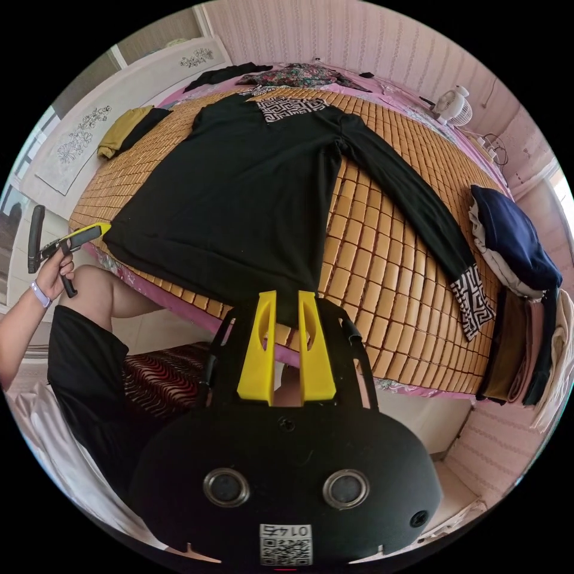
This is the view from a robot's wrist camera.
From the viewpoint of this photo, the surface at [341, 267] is 0.223 metres away.
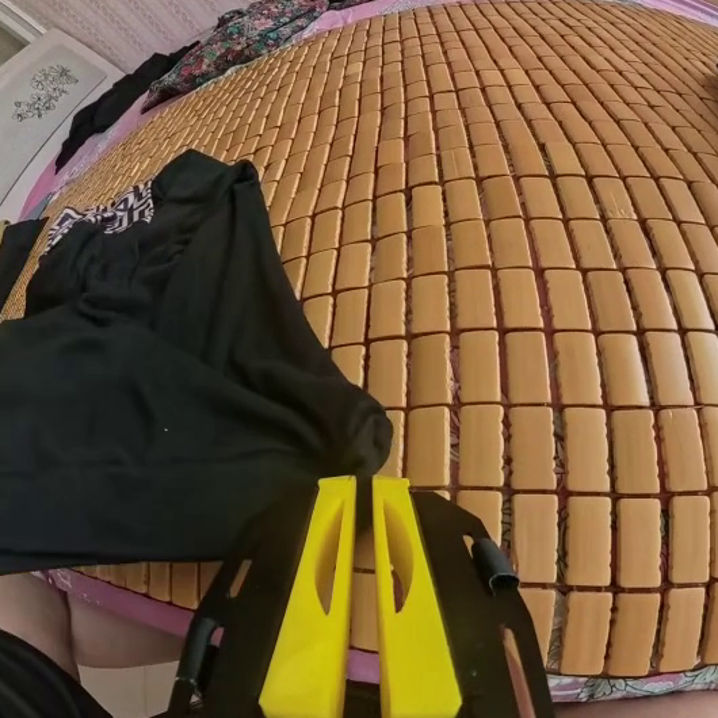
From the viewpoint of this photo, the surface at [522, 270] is 0.208 metres away.
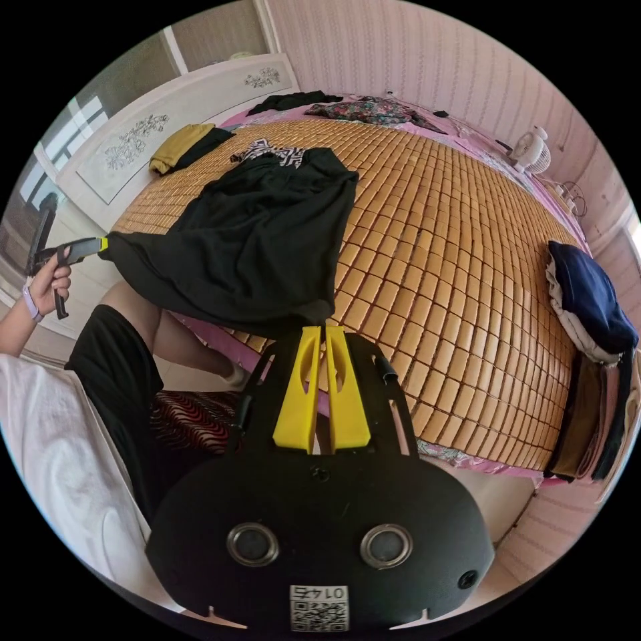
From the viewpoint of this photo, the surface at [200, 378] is 0.848 metres away.
